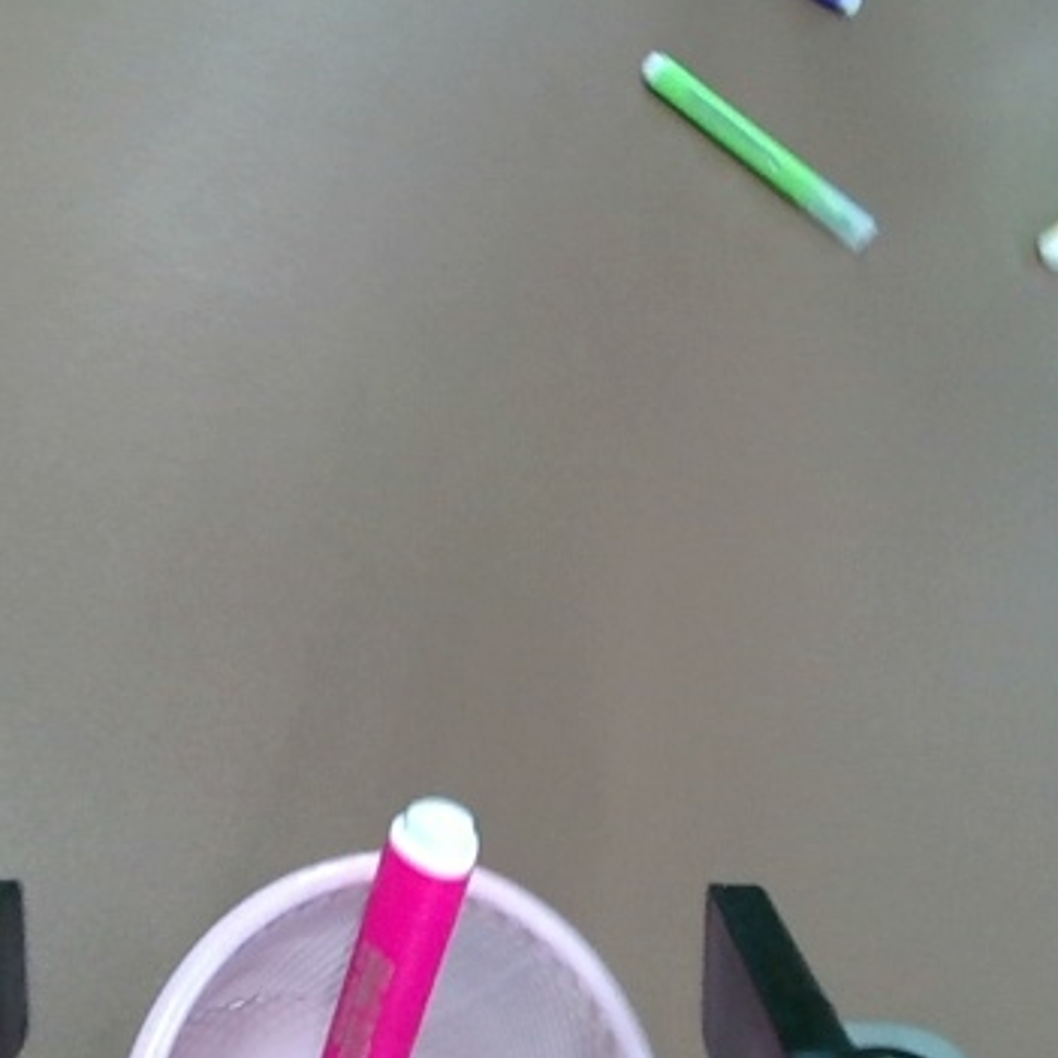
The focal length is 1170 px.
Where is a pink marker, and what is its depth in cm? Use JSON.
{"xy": [429, 854], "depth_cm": 18.5}
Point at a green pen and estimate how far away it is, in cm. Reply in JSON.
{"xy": [664, 76], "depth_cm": 54.8}
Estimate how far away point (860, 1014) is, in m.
0.320
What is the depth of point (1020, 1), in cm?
79.3
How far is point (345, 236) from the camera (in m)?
0.437
